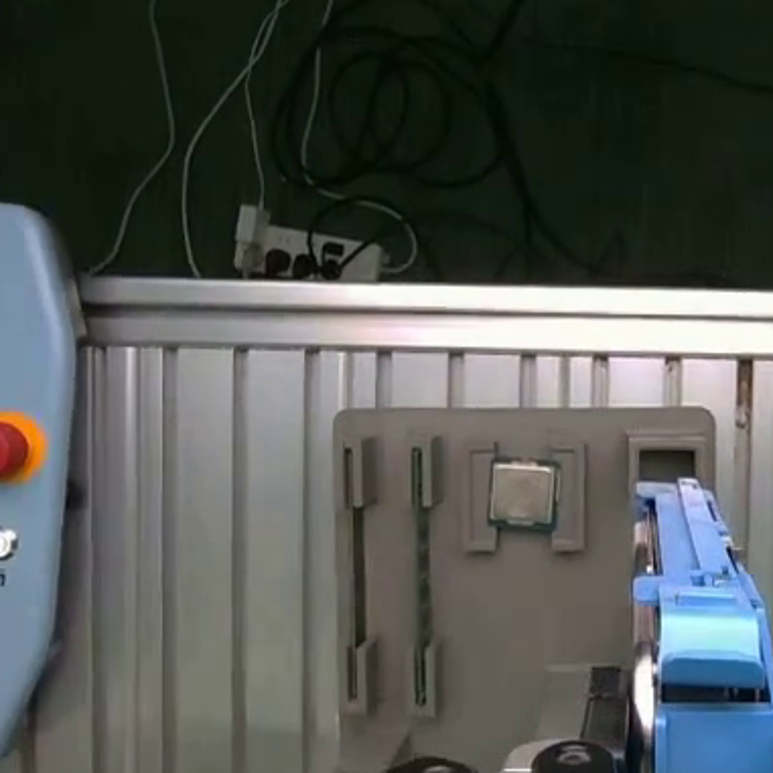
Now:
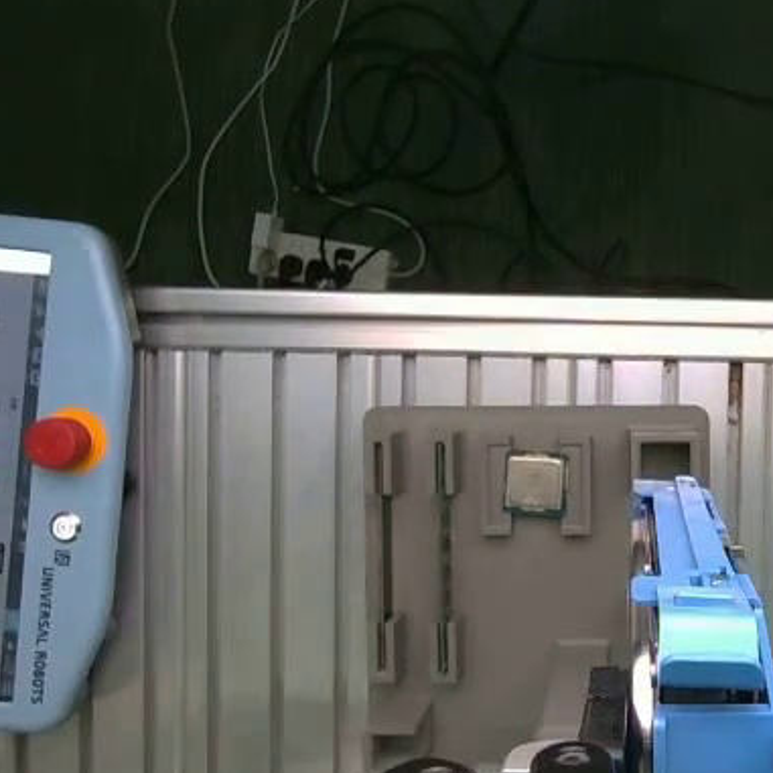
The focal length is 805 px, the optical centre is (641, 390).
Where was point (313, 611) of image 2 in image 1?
[279, 634]
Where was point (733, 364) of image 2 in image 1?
[742, 361]
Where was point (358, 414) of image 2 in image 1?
[327, 418]
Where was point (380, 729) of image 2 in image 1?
[350, 766]
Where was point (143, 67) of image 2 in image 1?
[124, 55]
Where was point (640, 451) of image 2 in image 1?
[639, 458]
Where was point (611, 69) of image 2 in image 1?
[610, 57]
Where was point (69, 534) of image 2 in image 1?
[4, 551]
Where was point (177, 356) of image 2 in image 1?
[128, 353]
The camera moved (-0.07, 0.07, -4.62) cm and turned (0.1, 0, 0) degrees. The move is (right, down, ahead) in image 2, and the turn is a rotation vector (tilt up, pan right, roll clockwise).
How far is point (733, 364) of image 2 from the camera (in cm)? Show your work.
In image 1: (742, 361)
Lens distortion: small
Without the rotation = (742, 361) rotated by (-0.1, 0, 0) degrees = (742, 362)
Shift in x = 742 − 733 = 9 px, too small to triangulate
Depth by eye ≈ 49.4 cm
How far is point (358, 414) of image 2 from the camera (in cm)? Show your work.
In image 1: (327, 418)
Lens distortion: small
Without the rotation = (327, 418) rotated by (-0.1, 0, 0) degrees = (327, 419)
Shift in x = 327 − 358 = -31 px
Pixels from centre = 327 − 641 = -314 px
Depth = (focal length × move right − pixels from centre × move ahead) / shift = (805 × (-0.07) − (-314) × (-4.62)) / (-31) = (-56.35 − 1450.68) / (-31) = -1507.03 / (-31) = 48.6 cm
